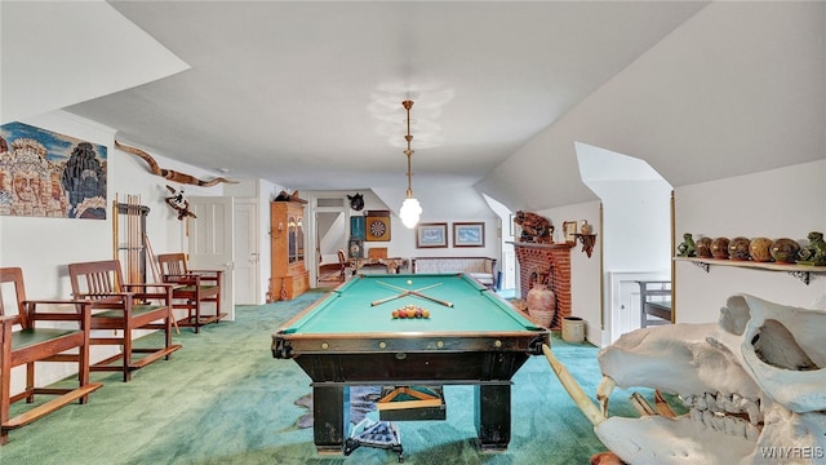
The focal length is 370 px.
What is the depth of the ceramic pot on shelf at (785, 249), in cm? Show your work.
Endpoints: (770, 249), (800, 249)
True span ≈ 15.5 cm
Span in pixels = 800 - 770 = 30 px
Distance from the camera = focal length * true span / span in pixels = 370 * 15.5 / 30 = 191.2 cm
